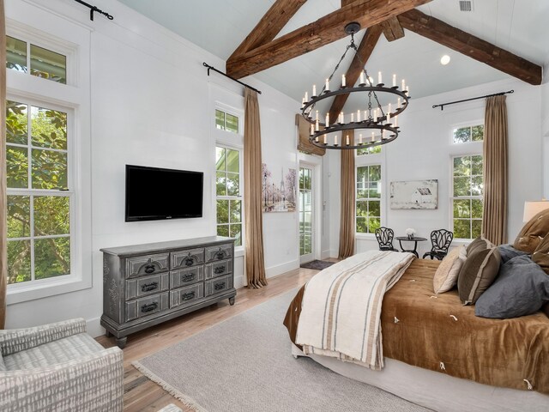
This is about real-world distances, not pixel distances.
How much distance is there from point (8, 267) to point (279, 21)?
424 centimetres

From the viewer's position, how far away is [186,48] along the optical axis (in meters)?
3.78

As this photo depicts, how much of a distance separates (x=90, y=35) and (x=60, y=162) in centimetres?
132

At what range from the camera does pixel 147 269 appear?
2.86 metres

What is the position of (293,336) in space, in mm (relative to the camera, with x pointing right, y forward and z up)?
(164, 2412, -1101)

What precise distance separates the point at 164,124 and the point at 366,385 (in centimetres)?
341

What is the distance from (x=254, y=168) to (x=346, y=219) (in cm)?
312

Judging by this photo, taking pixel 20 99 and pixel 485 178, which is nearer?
pixel 20 99

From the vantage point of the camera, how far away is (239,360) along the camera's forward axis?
246 centimetres

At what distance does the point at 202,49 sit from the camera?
3975 mm

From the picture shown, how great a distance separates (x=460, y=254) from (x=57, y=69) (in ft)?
13.3

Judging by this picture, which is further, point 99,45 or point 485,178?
point 485,178

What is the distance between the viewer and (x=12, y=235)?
2506 mm

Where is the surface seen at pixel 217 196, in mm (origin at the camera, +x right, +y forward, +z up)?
(-861, 4297, 136)

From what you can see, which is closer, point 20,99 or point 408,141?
point 20,99

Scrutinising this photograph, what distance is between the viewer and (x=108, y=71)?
3.01 m

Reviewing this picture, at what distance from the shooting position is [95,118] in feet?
9.54

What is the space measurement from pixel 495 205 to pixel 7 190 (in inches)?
260

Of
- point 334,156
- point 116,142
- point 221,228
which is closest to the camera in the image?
point 116,142

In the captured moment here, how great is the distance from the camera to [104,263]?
9.55ft

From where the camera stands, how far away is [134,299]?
9.12ft

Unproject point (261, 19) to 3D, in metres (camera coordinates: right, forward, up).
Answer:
(-0.19, 4.02, 2.63)

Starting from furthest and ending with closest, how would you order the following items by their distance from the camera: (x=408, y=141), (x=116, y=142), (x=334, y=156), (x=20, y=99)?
(x=334, y=156) → (x=408, y=141) → (x=116, y=142) → (x=20, y=99)
